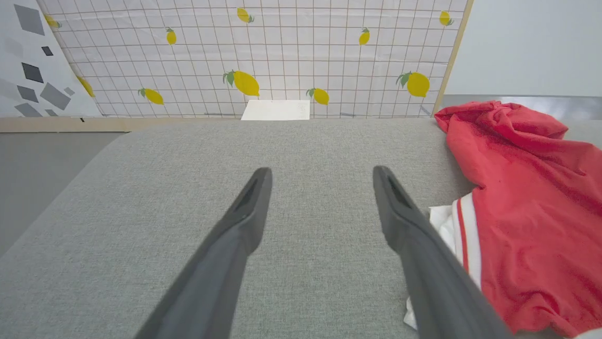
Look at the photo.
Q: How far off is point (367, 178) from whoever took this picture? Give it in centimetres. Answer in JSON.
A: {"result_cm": 28.4}
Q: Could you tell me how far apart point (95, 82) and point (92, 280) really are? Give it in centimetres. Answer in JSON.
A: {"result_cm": 93.7}
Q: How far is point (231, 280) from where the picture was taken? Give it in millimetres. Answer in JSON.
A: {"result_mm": 71}
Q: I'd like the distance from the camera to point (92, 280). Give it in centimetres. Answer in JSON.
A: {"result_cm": 21.9}
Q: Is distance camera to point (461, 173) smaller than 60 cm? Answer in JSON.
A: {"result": true}
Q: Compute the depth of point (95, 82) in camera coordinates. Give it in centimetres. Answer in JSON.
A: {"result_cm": 87.5}
